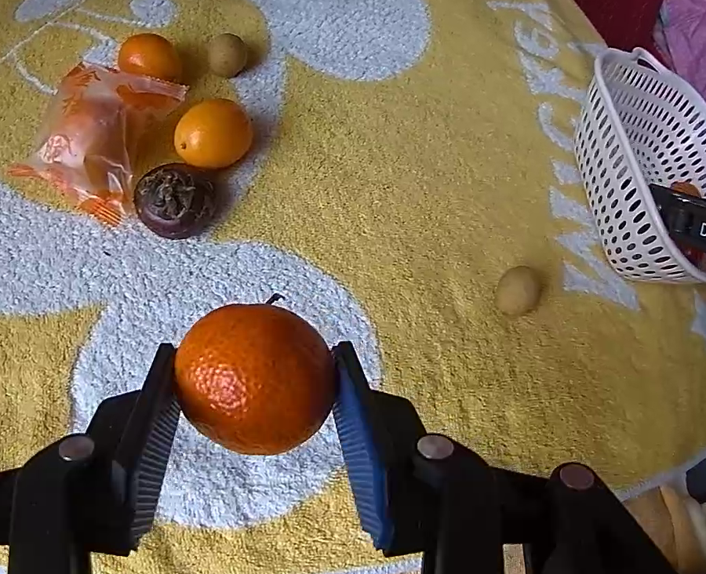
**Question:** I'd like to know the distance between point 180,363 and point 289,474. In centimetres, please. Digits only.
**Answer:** 13.1

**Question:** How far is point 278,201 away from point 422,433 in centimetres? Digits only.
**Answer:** 19.2

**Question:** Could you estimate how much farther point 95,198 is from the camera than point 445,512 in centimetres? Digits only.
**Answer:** 14.7

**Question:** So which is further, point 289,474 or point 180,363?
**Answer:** point 289,474

